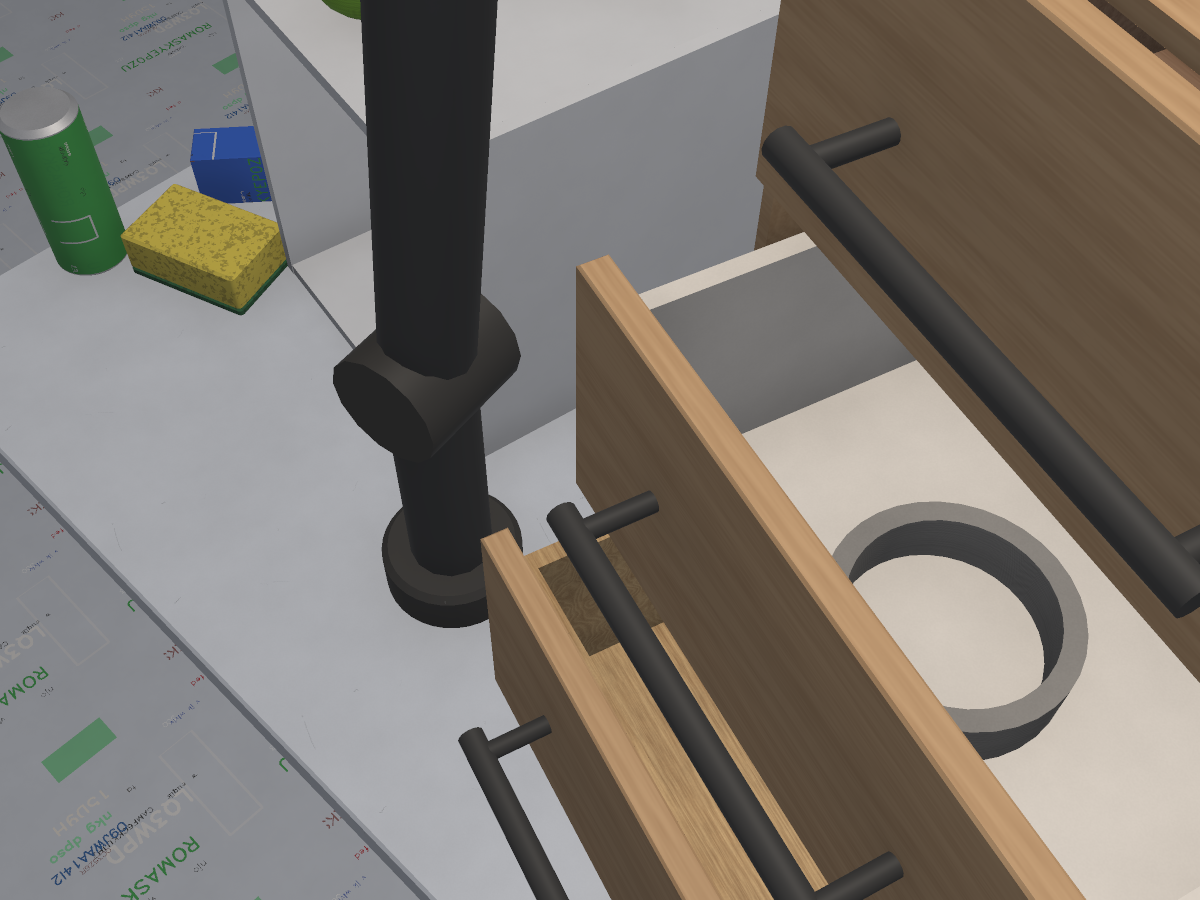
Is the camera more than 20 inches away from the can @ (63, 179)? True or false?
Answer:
true
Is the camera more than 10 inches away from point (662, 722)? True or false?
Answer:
true
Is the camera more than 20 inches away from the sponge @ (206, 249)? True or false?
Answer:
true
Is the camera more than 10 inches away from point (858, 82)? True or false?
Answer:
true
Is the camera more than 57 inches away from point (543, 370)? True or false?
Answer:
false
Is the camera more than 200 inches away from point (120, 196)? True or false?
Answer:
false
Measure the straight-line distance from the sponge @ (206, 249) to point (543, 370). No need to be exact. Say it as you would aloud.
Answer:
eleven inches
